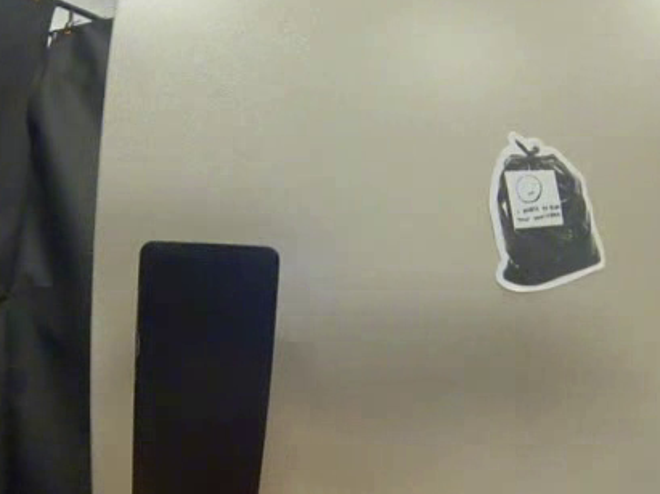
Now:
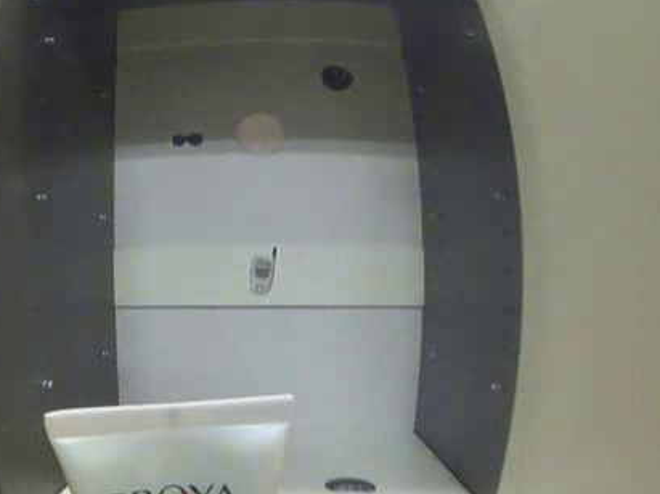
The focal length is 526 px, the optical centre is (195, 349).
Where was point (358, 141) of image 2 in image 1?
hidden
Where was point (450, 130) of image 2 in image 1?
hidden
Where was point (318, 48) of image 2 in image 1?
hidden
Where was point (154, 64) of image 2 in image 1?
hidden
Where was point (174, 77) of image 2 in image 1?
hidden
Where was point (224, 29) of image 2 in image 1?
hidden
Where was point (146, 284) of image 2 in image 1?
hidden
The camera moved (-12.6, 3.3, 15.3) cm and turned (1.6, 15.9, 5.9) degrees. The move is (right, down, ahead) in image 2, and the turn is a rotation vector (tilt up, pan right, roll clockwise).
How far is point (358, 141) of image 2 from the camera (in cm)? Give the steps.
In image 1: hidden, so can't triangulate
Estimated depth ≈ 51.3 cm
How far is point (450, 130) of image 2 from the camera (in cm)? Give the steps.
In image 1: hidden, so can't triangulate
Estimated depth ≈ 38.6 cm
